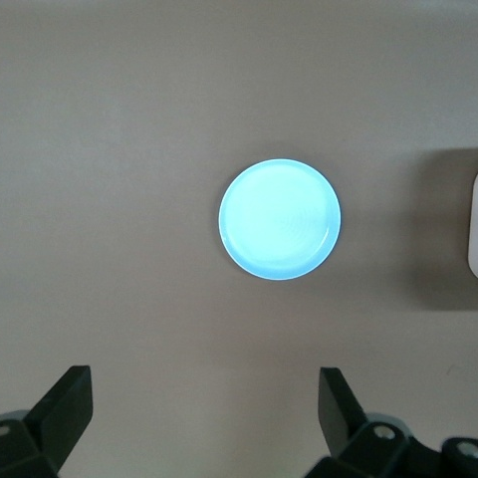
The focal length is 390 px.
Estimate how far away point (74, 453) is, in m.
0.68
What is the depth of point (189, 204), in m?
0.61
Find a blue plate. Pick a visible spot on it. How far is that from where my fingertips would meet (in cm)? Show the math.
Where the fingertips would meet: pixel (205, 389), depth ≈ 16.4 cm
Blue plate: pixel (280, 211), depth ≈ 60.5 cm
Ahead = object depth − fingertip depth = 60.5 − 16.4 = 44.1 cm
Right of the fingertips ≈ 9.0 cm
Down from the fingertips ≈ -11.2 cm
Total distance = √(ahead² + right² + down²) = √(44.1² + 9.0² + (-11.2)²) = 46.4 cm
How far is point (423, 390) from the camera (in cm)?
65.0
